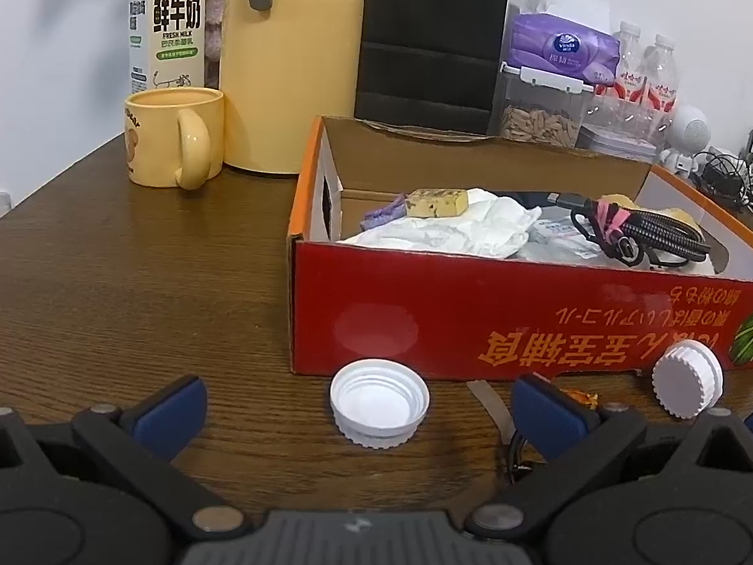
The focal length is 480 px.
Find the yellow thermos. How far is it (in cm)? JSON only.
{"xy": [293, 45], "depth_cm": 39.1}
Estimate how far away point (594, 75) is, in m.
0.491
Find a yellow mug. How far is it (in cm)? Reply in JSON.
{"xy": [175, 138], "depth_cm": 37.6}
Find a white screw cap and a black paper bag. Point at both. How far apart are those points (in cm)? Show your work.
White screw cap: at (380, 404), depth ~ 18.8 cm
Black paper bag: at (434, 13), depth ~ 50.3 cm
Gap across the image ~ 35.7 cm
Depth gap = 50.3 - 18.8 = 31.5 cm
Total distance = sqrt(gap across the image**2 + depth gap**2) = sqrt(35.7**2 + 31.5**2) = 47.6 cm
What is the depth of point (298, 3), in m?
0.372
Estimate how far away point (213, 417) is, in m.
0.193
